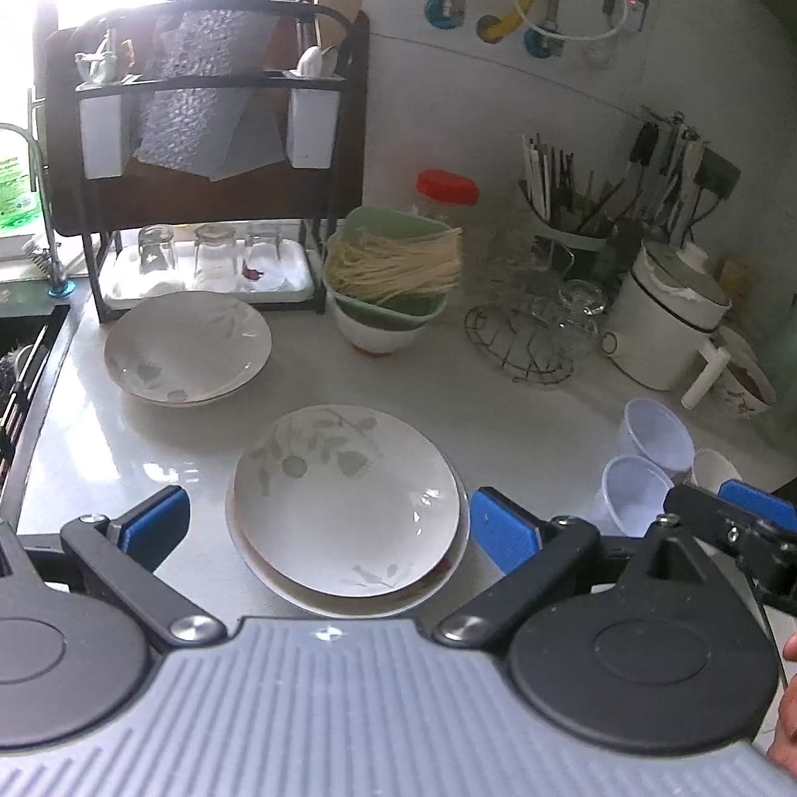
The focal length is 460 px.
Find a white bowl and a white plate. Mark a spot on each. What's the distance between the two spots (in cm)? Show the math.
White bowl: at (367, 338), depth ≈ 50.2 cm
White plate: at (190, 347), depth ≈ 51.8 cm
Offset across the image ≈ 20.3 cm
Depth offset = 51.8 − 50.2 = 1.6 cm
Total distance = √(offset across the image² + depth offset²) = √(20.3² + 1.6²) = 20.4 cm
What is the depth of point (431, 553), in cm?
35.8
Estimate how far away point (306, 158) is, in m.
0.46
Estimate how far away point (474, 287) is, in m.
0.58
